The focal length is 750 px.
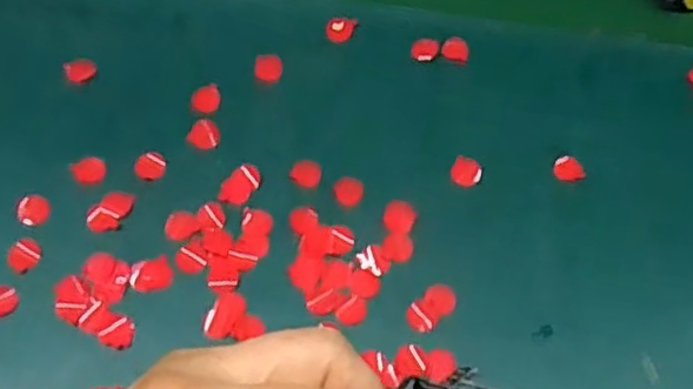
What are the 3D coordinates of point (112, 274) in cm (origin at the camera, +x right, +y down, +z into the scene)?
(-12.0, 4.1, 38.8)

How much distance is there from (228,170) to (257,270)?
0.06 meters

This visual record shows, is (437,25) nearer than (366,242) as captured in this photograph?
No

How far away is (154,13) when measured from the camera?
462 millimetres

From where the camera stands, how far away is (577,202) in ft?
1.38

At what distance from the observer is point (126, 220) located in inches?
15.85

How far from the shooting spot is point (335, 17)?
46.7cm

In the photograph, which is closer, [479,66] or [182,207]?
[182,207]

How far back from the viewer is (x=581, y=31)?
0.48 meters

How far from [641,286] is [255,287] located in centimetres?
20.5

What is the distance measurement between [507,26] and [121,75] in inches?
9.44

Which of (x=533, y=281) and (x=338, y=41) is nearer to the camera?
(x=533, y=281)

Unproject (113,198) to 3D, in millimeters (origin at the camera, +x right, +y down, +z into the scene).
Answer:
(-126, 2, 409)

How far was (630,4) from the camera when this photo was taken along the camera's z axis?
499 millimetres

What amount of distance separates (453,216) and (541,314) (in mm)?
69

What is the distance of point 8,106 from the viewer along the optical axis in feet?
1.42

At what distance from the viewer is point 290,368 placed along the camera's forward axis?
22.4cm

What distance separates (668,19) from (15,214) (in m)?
0.42

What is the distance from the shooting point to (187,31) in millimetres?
459

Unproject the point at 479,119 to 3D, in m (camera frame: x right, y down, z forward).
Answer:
(0.078, -0.044, 0.440)
